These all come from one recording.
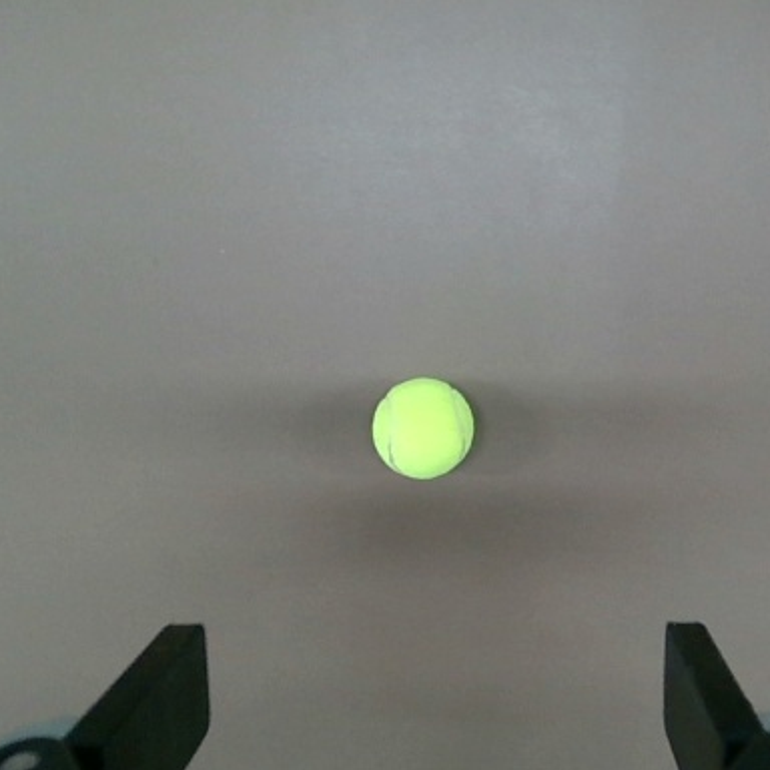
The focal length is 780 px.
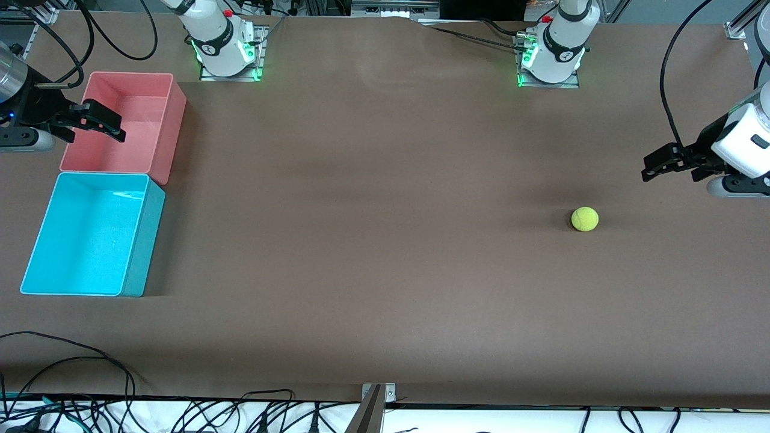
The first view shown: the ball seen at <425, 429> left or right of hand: left
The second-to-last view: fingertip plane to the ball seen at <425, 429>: 12 in
